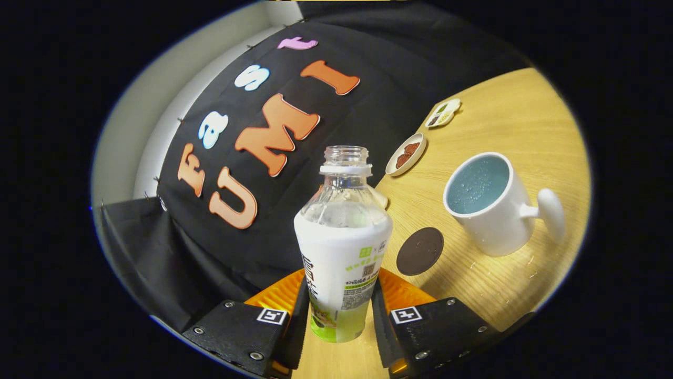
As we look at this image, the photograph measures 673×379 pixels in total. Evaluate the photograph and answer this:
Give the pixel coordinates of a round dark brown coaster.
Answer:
[419,250]

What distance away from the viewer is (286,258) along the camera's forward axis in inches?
30.93

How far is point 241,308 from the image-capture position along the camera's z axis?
0.203ft

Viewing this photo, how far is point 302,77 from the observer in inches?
24.49

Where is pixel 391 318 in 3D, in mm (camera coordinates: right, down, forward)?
(26, 71, 64)

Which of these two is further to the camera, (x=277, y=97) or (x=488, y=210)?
(x=277, y=97)

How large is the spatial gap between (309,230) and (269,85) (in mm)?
911

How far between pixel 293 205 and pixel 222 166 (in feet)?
1.46

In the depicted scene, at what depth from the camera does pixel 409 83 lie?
627 mm

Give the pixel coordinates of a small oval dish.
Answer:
(407,153)

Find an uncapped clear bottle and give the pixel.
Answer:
(343,247)

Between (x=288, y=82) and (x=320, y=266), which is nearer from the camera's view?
(x=320, y=266)

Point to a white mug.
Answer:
(496, 202)

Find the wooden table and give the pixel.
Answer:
[526,121]

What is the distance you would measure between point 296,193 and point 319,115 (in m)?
0.40

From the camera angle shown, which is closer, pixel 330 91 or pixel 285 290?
pixel 285 290

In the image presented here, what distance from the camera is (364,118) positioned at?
26.17 inches

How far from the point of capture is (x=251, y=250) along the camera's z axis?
2.561 feet

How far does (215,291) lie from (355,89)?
1384mm

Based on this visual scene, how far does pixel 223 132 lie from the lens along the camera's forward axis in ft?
2.20

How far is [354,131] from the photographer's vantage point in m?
0.67

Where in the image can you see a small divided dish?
(444, 113)

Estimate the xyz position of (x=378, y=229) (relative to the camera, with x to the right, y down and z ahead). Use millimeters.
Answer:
(19, 19, 86)
